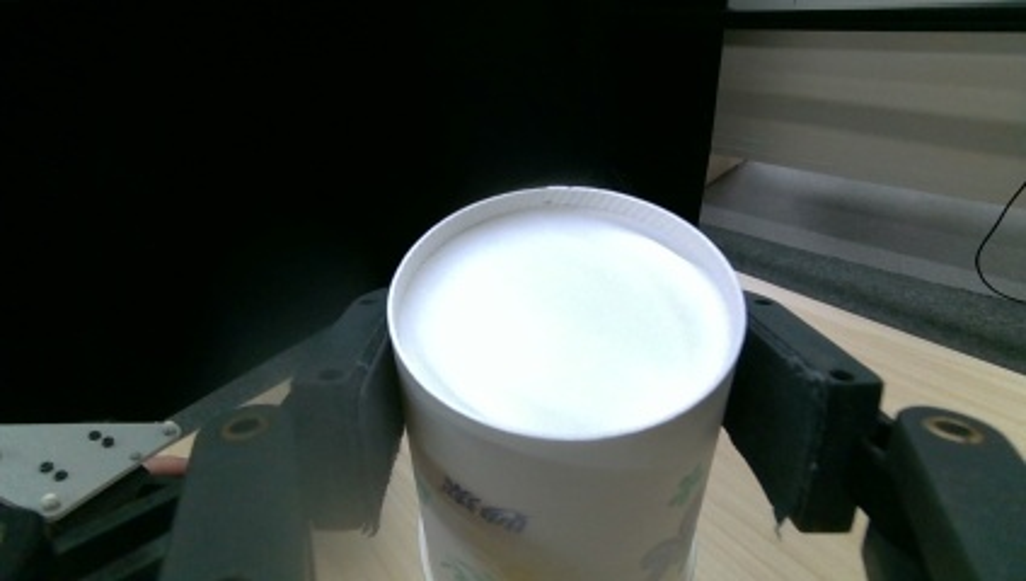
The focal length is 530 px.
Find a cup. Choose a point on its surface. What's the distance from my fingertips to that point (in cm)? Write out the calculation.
Where the fingertips would meet: pixel (553, 320), depth ≈ 11.2 cm
Cup: pixel (567, 296), depth ≈ 8.4 cm
Forward = object depth - fingertip depth = 8.4 - 11.2 = -2.8 cm
Right of the fingertips ≈ 0.0 cm
Down from the fingertips ≈ -0.5 cm
Distance = sqrt(forward^2 + right^2 + down^2) = sqrt((-2.8)^2 + 0.0^2 + (-0.5)^2) = 2.8 cm
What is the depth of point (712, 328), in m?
0.078
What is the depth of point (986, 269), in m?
1.439
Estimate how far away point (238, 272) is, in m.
0.598
